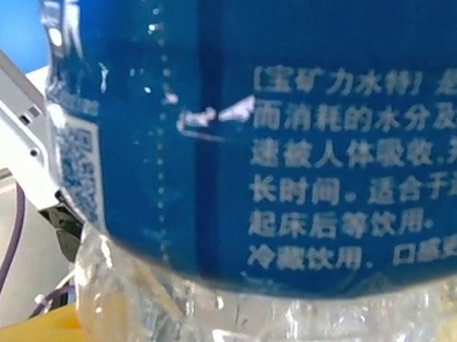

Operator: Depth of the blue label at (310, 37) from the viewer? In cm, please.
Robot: 5.3 cm.
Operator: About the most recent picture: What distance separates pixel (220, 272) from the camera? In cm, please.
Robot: 6.3 cm.
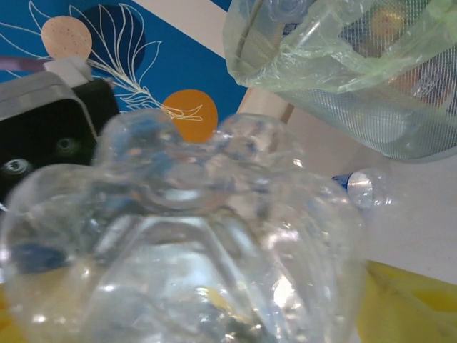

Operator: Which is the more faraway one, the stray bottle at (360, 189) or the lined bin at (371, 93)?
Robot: The stray bottle.
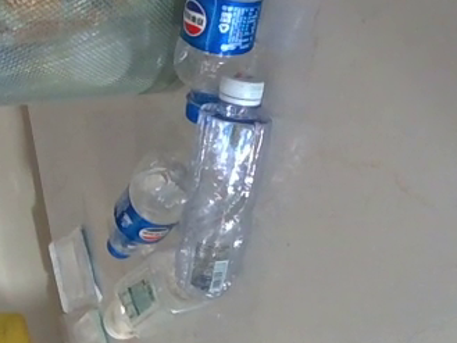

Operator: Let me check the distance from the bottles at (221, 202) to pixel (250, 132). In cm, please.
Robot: 5.8 cm.
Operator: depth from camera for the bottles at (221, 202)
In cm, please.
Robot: 41.6 cm.
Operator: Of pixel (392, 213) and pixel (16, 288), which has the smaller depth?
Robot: Pixel (392, 213).
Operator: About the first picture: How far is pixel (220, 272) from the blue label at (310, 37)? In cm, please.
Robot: 2.8 cm.
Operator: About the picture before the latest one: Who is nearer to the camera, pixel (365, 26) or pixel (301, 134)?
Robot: Pixel (365, 26).
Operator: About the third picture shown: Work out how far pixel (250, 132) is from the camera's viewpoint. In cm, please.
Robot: 39.8 cm.
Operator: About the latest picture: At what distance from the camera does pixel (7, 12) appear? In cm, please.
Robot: 34.6 cm.
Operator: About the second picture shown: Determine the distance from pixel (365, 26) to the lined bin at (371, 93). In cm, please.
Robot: 7.7 cm.
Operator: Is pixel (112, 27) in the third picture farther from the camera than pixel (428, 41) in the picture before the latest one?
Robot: Yep.
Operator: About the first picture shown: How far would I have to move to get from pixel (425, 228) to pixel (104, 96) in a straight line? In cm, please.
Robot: 4.0 cm.
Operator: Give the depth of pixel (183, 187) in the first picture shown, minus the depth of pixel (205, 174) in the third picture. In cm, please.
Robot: -35.4 cm.
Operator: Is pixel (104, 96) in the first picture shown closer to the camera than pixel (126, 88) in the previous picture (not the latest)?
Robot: Yep.
